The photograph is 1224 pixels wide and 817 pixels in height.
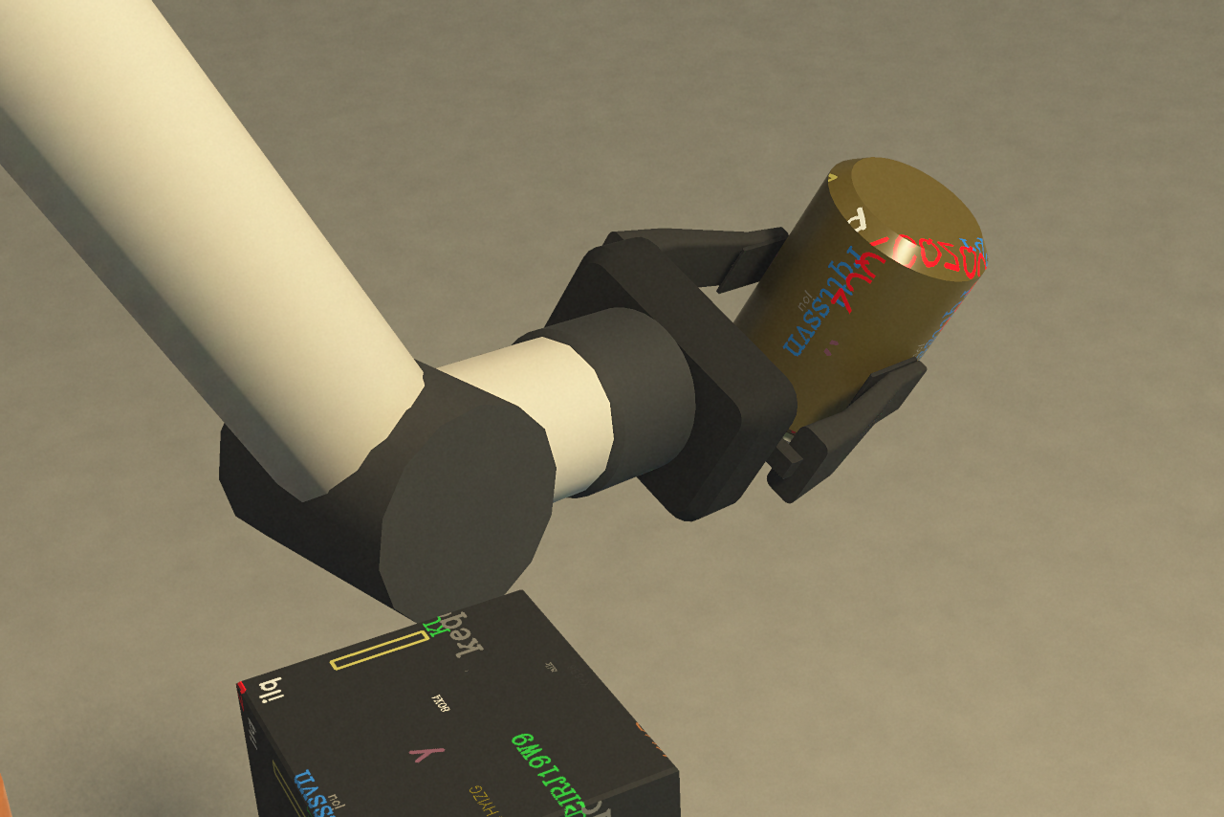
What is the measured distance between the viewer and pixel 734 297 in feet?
7.948

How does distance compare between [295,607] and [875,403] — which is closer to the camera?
[875,403]

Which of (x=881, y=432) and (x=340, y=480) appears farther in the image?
(x=881, y=432)

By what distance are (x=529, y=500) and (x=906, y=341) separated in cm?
20.0

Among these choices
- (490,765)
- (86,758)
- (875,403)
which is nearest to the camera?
(490,765)

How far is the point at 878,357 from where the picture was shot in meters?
0.685

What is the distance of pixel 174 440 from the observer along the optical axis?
2.165m

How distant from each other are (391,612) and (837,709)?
44.6cm

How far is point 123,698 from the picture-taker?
175.5cm

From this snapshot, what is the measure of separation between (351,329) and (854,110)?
2.561 meters

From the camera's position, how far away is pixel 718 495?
0.618 meters

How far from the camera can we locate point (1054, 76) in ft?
10.061

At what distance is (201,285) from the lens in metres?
0.455

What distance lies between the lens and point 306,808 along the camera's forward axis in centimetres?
38.1

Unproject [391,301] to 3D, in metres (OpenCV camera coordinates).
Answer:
(-0.281, -0.136, 2.452)

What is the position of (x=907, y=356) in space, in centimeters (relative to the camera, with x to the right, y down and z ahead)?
(10.6, -1.9, 69.0)

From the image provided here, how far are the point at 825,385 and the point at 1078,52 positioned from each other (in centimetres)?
262.6
